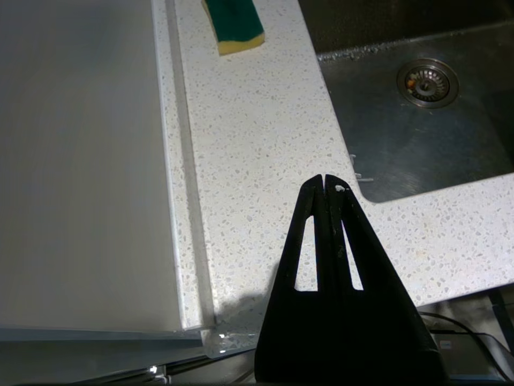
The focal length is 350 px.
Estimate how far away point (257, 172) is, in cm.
34.1
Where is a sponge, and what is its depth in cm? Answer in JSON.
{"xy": [237, 27], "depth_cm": 38.3}
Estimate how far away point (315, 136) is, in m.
0.356
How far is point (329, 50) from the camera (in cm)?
66.0
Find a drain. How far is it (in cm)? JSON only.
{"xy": [425, 79], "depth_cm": 65.5}
